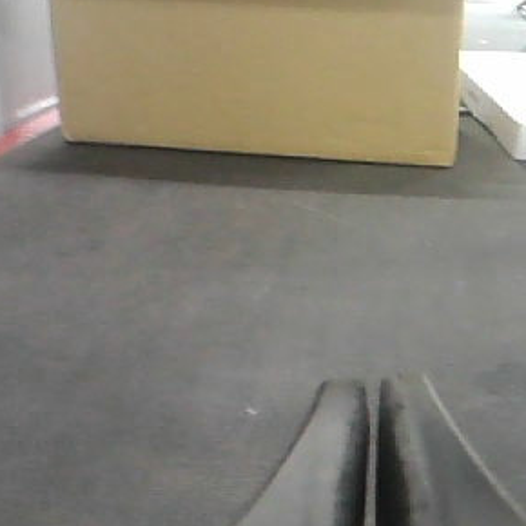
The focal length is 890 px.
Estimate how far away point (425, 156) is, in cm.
101.1
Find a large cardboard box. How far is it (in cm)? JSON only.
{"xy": [276, 42], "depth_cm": 98.5}
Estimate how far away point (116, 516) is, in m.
0.408
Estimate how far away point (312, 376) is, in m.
0.537
